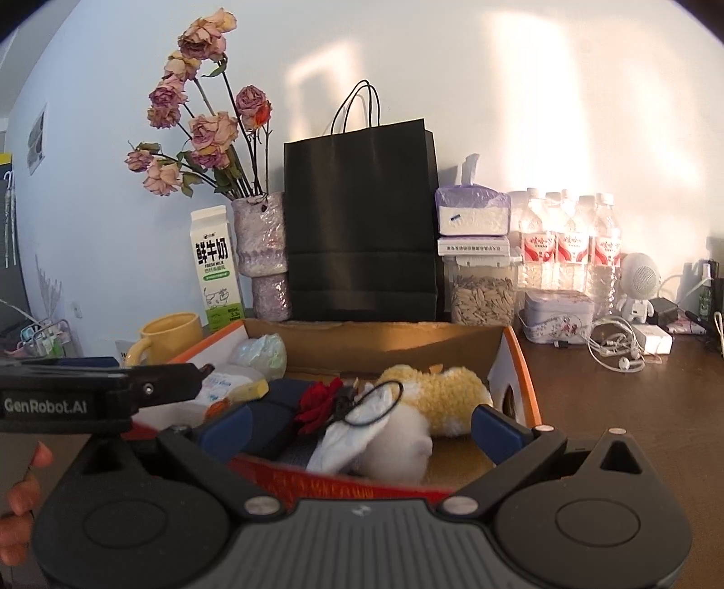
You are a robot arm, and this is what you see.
Question: Depth to the spot at <565, 184>, please. Use inches. Just the number.
Answer: 19.0

Question: Of the spot at <88, 245> and the spot at <481, 85>, which one is farther from the camera?
Answer: spot at <88, 245>

Question: I want to know how far the spot at <395, 270> is from the camera. Use inches. Just the number.
Answer: 20.2

Question: is the spot at <512, 79> closer than 14in to the camera
(yes/no)
Answer: No

Question: How much is the distance from the spot at <109, 249> to the spot at <565, 184> in inches? Just the number.
Answer: 52.6

